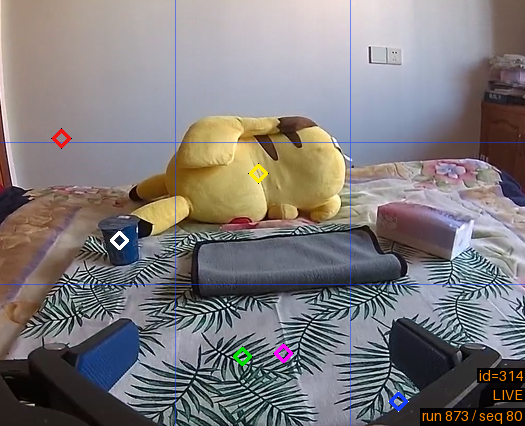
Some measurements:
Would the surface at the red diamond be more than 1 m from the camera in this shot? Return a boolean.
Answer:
True
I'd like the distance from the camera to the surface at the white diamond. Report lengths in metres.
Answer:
0.559 m.
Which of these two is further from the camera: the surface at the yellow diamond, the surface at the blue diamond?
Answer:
The surface at the yellow diamond.
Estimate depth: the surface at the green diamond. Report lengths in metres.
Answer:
0.367 m.
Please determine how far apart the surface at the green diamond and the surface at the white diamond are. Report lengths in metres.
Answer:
0.292 m.
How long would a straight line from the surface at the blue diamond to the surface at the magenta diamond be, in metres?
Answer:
0.127 m.
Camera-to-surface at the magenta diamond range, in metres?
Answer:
0.370 m.
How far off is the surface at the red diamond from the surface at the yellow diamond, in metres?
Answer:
1.360 m.
